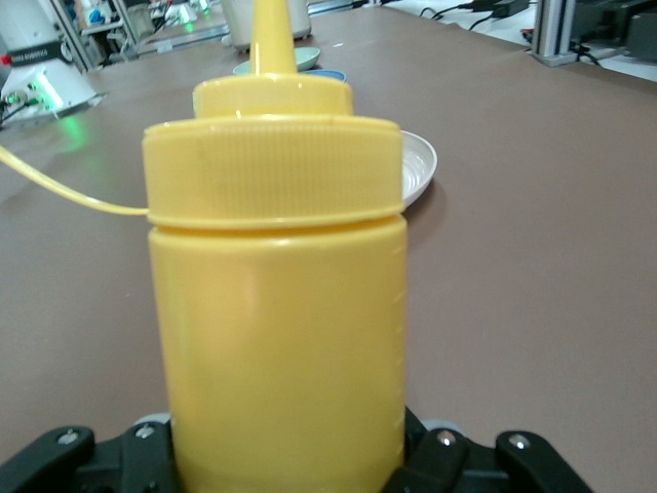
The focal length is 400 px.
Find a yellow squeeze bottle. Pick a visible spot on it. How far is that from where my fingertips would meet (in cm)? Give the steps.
Where the fingertips would meet: pixel (304, 392), depth ~ 16.4 cm
Yellow squeeze bottle: pixel (279, 233), depth ~ 8.3 cm
Forward = object depth - fingertip depth = 8.3 - 16.4 = -8.1 cm
Right of the fingertips ~ 0.0 cm
Down from the fingertips ~ -6.3 cm
Straight-line distance = sqrt(forward**2 + right**2 + down**2) = sqrt((-8.1)**2 + 0.0**2 + (-6.3)**2) = 10.3 cm
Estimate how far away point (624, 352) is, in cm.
20.3
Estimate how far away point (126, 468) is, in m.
0.094
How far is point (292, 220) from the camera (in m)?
0.082
